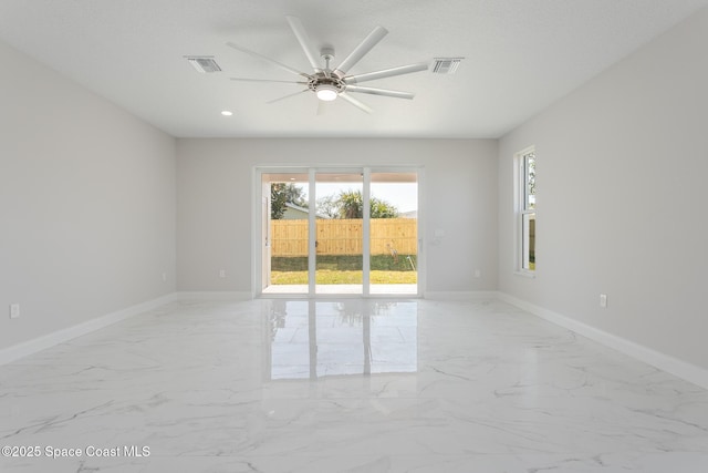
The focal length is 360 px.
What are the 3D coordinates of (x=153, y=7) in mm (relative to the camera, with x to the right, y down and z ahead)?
(-1358, -1548, 2426)

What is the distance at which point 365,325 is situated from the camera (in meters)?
4.03

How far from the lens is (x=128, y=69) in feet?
10.9

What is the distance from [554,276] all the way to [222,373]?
371 cm

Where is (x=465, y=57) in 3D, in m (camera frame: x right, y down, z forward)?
(0.96, -1.54, 3.08)

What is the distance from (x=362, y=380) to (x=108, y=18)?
311cm

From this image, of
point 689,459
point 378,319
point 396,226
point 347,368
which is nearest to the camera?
point 689,459

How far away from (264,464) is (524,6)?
3078 mm

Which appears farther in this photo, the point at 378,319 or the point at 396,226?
the point at 396,226

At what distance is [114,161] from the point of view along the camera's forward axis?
13.9 ft

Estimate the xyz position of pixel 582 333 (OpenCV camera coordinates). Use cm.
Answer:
(232, 99, 364)

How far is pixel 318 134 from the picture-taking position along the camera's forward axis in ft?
17.9

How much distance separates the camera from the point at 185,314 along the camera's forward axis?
15.2 feet

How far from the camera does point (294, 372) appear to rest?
2.64 m

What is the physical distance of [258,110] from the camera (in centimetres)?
440

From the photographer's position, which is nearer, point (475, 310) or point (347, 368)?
point (347, 368)

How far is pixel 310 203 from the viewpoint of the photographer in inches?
231

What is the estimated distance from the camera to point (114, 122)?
13.8 feet

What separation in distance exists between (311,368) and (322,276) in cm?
315

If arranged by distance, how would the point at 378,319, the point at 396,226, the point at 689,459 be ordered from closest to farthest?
the point at 689,459, the point at 378,319, the point at 396,226

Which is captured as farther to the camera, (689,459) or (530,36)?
(530,36)

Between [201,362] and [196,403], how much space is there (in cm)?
75

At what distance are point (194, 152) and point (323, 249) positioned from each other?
257cm
